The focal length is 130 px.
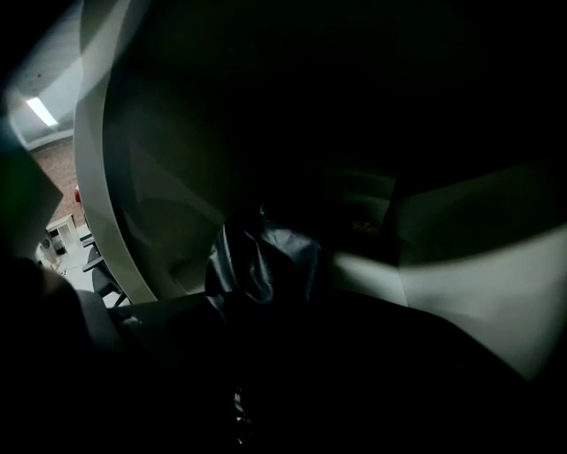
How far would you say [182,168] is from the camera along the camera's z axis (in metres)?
0.130

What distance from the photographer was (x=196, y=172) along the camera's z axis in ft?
0.481

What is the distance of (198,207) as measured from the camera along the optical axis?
0.164 metres

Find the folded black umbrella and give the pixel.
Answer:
(262, 257)

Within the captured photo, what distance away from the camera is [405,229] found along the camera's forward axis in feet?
0.591

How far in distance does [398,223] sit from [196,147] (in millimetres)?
347

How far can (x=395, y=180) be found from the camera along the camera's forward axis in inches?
9.64

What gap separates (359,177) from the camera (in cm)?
28.6

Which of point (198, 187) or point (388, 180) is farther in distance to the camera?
point (388, 180)

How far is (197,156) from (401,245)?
32.9 cm

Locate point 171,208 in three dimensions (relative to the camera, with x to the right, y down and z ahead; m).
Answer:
(-0.135, -0.017, 0.132)

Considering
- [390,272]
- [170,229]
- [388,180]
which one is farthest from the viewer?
[388,180]

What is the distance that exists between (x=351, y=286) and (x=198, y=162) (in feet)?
0.880

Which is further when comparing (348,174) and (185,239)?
(348,174)

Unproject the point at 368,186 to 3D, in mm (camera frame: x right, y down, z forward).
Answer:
(201, -87, 281)

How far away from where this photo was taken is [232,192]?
20.4 centimetres

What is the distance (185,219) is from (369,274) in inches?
10.61

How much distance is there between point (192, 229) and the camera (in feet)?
0.538
